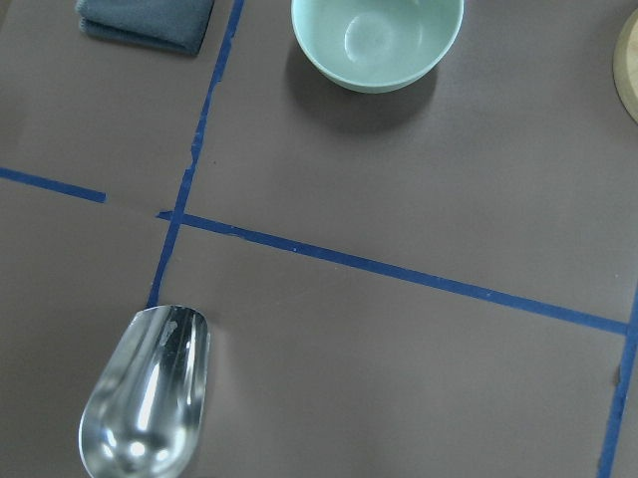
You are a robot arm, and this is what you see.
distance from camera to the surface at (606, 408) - 37 centimetres
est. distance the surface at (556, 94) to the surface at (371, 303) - 24 centimetres
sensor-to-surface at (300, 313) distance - 40 centimetres
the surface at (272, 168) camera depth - 42 centimetres
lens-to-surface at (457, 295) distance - 39 centimetres
